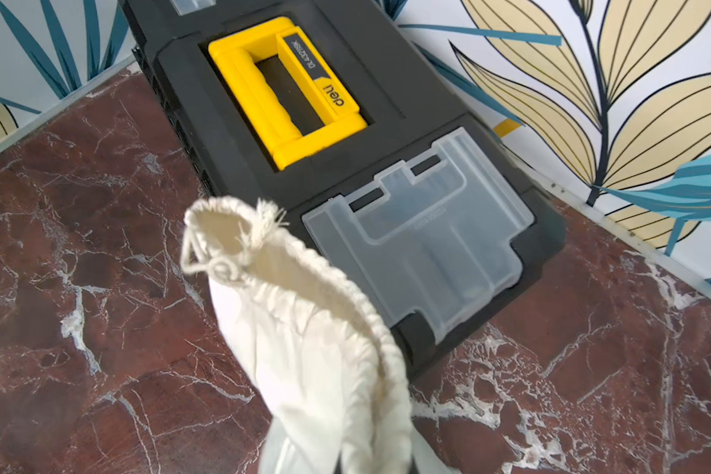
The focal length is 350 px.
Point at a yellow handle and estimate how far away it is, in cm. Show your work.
Location: (256, 80)
Edge pixels: (243, 111), (326, 62)
Apparent size = sqrt((326 - 243)^2 + (111 - 62)^2) = 96 px
True size ≈ 7.2 cm
Distance = focal length * true size / apparent size = 350 * 7.2 / 96 = 26.2 cm
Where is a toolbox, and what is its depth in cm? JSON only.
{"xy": [369, 85], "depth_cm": 25.9}
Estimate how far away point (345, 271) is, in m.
0.20
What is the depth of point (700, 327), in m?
0.41
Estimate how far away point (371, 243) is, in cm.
20.7
